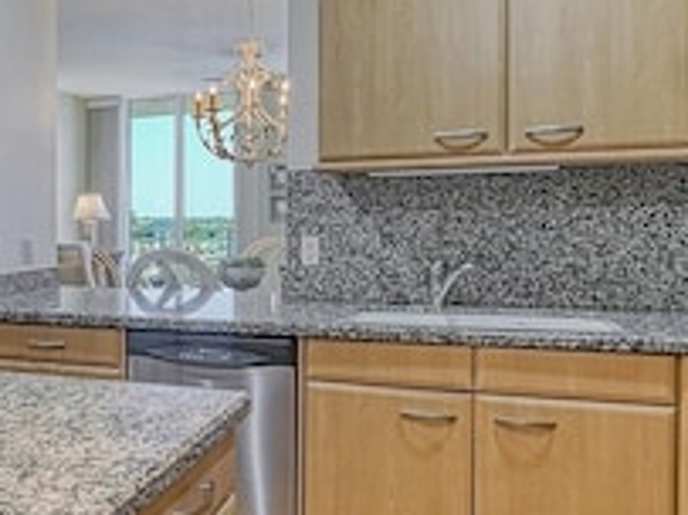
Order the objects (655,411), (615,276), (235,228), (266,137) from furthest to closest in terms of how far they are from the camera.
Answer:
(235,228) > (266,137) > (615,276) > (655,411)

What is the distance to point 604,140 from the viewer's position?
265 cm

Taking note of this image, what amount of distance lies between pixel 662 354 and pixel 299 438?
0.98 metres

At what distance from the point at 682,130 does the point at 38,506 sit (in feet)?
7.25

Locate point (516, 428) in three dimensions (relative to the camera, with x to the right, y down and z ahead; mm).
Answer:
(417, 449, 2445)

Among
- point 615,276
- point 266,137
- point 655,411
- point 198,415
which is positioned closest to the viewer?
point 198,415

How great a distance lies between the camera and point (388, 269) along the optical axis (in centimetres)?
307

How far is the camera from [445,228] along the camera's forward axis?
304 centimetres

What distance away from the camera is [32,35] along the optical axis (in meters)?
3.14

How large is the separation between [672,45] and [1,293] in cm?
228

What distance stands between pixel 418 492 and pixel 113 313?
1.06 m

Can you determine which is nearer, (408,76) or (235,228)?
(408,76)

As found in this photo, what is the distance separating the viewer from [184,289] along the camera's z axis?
3465 millimetres

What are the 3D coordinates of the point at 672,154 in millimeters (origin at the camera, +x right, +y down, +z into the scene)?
(864, -300, 2617)

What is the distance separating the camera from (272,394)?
2.54 meters

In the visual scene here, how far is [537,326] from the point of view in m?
2.55

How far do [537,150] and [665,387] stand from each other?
741 mm

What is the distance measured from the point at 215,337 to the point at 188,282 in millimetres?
1207

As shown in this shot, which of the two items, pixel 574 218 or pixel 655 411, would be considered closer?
pixel 655 411

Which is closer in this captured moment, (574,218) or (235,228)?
(574,218)

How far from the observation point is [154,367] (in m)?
2.56

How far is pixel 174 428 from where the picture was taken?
4.20 feet

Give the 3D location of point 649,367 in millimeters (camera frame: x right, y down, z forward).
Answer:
(727, 271, 2408)
